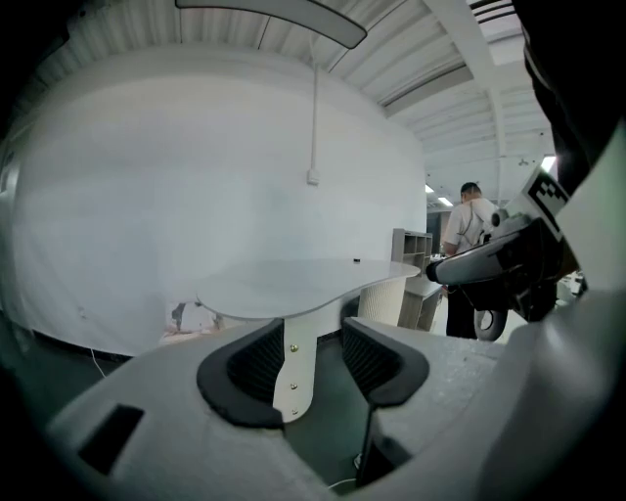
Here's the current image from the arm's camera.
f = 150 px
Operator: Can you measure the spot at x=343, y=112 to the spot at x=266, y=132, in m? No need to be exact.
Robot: 0.83
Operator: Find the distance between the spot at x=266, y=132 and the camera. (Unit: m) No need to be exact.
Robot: 0.81
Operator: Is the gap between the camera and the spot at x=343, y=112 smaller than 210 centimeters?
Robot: yep
